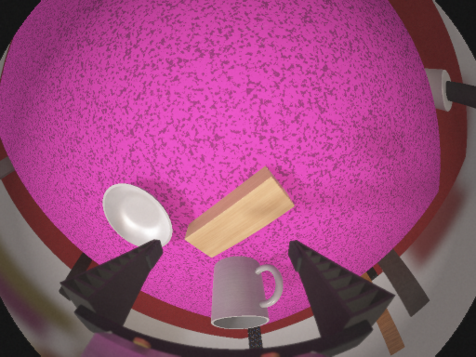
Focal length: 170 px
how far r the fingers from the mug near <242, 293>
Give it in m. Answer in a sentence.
Distance from the claw tips to the mug near <242, 293> is estimated at 0.128 m.
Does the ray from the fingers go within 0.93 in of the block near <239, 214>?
yes
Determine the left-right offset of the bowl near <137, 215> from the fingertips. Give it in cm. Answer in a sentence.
To be in line with the bowl near <137, 215>, the fingertips should slide 12.4 cm to the left.
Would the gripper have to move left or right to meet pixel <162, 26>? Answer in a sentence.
For alignment with pixel <162, 26>, the direction of travel is left.
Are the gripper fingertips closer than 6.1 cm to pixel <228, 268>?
no
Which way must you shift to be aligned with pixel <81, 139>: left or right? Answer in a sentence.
From the hand's current position, pixel <81, 139> is to the left.
